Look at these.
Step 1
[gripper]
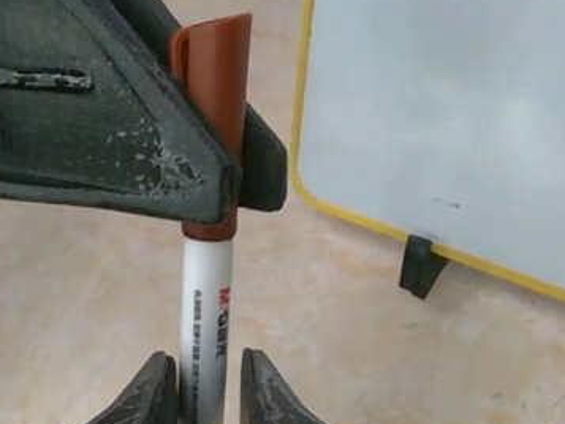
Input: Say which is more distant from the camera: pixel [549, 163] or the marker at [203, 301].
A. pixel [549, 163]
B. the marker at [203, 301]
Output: A
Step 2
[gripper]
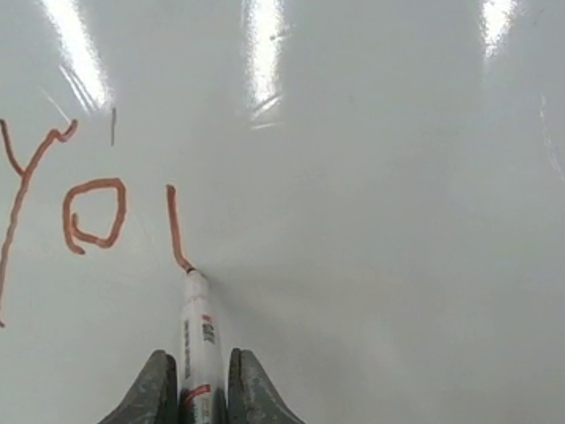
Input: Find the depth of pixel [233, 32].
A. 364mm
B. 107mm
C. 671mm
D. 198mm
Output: D
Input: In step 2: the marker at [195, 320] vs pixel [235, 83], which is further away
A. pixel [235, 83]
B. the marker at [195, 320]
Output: A
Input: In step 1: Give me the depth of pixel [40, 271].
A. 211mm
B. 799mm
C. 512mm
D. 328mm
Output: C
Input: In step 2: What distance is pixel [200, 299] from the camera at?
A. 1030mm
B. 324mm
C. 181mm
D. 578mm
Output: C
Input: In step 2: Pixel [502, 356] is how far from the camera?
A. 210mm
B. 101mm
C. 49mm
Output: A
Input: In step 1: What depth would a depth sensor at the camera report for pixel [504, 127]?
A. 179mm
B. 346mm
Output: B
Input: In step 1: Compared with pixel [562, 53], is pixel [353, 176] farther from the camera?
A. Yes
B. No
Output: A
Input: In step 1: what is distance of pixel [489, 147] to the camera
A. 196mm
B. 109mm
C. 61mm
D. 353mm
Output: D
